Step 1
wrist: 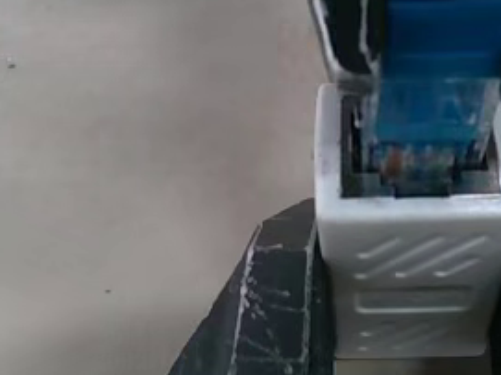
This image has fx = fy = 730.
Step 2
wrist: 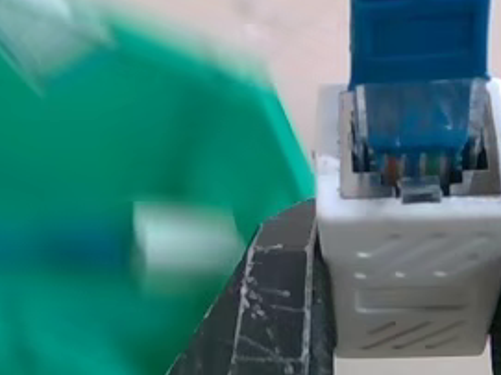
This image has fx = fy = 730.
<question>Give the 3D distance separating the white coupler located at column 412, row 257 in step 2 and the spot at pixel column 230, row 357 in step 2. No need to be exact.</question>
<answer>Approximately 23 millimetres.</answer>
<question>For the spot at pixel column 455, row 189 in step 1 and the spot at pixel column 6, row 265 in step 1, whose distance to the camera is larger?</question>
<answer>The more distant is the spot at pixel column 6, row 265 in step 1.</answer>
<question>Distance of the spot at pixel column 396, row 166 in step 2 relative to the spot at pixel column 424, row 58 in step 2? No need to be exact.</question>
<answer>It's about 12 millimetres.</answer>
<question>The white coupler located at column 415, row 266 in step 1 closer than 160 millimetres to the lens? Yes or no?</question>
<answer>yes</answer>
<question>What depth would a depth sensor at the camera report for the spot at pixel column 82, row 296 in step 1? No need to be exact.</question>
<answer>It's roughly 105 millimetres from the lens.</answer>
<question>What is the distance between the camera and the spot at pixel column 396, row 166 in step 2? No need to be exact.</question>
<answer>Looks like 76 millimetres.</answer>
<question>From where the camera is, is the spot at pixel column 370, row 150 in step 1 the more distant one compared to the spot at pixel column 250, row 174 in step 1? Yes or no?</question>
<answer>no</answer>
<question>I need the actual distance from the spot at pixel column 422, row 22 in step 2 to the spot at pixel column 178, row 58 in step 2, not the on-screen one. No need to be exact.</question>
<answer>About 154 millimetres, straight-line.</answer>
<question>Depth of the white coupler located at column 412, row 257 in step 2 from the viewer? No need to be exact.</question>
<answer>Looks like 77 millimetres.</answer>
